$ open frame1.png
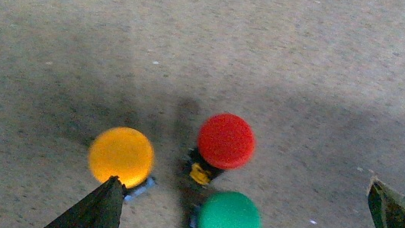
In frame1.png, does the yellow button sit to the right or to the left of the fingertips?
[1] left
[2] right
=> 1
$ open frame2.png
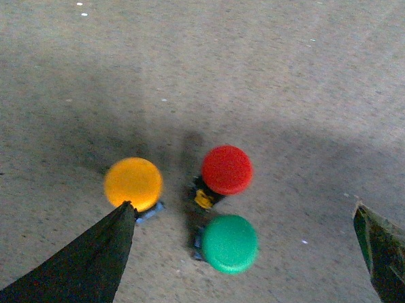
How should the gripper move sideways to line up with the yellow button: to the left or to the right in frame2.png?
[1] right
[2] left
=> 2
